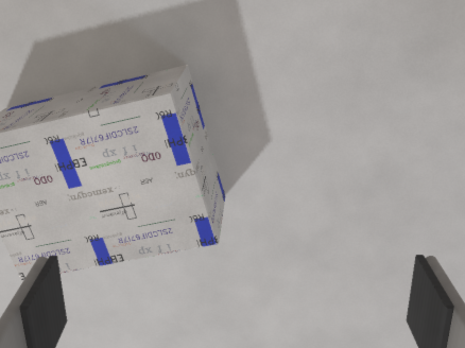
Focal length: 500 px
Operator: teleop check: sideways distance from claw to the spot at pixel (114, 108)? Reply in plain English.
Robot: I need to move sideways to line up with the spot at pixel (114, 108), and the move is 0.056 metres to the left.
Operator: tcp to the box at (100, 173) along the approach axis, how far
Reply in plain English.
Robot: The box at (100, 173) lies ahead of the gripper tips, along the gripper axis, by 0.111 metres.
Operator: Determine whether the box at (100, 173) is positioned to the right of the gripper in the frame. Answer yes or no.
Robot: no
Operator: Approach-axis distance from fingertips to the spot at pixel (114, 108), please. Reply in plain English.
Robot: Ignoring sideways offset, the spot at pixel (114, 108) is ahead of the fingertips along the gripper's pointing direction by 0.111 metres.
